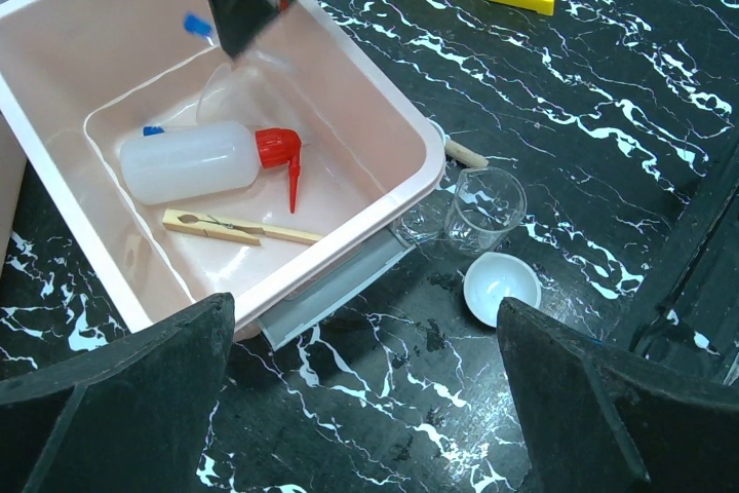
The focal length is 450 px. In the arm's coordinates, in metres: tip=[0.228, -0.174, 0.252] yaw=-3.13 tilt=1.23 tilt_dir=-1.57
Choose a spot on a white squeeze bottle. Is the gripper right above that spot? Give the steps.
White squeeze bottle: at (201, 159)
Where the gripper would land: (358, 369)
Gap right in the image ≈ -0.136 m
Gap up in the image ≈ 0.169 m
Image right, in the arm's axes = (cos(yaw), sin(yaw)) = (cos(-3.13), sin(-3.13)) = (-1.000, -0.012)
Image up, in the arm's axes = (-sin(yaw), cos(yaw)) = (0.012, -1.000)
Move = gap right * image right + gap up * image up = -0.136 * (-1.000, -0.012) + 0.169 * (0.012, -1.000) = (0.138, -0.167) m
New position = tip + move = (0.228, -0.174) + (0.138, -0.167) = (0.366, -0.341) m
Distance to move = sqrt(0.138^2 + (-0.167)^2) = 0.217 m
Lined up (within 0.02 m)? 0.217 >= 0.02, so no
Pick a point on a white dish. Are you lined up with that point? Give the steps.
White dish: at (501, 277)
Where the gripper would land: (358, 369)
Gap right in the image ≈ 0.122 m
Gap up in the image ≈ 0.076 m
Image right, in the arm's axes = (cos(yaw), sin(yaw)) = (cos(-3.13), sin(-3.13)) = (-1.000, -0.012)
Image up, in the arm's axes = (-sin(yaw), cos(yaw)) = (0.012, -1.000)
Move = gap right * image right + gap up * image up = 0.122 * (-1.000, -0.012) + 0.076 * (0.012, -1.000) = (-0.121, -0.077) m
New position = tip + move = (0.228, -0.174) + (-0.121, -0.077) = (0.107, -0.251) m
Distance to move = sqrt((-0.121)^2 + (-0.077)^2) = 0.143 m
Lined up (within 0.02 m)? 0.143 >= 0.02, so no
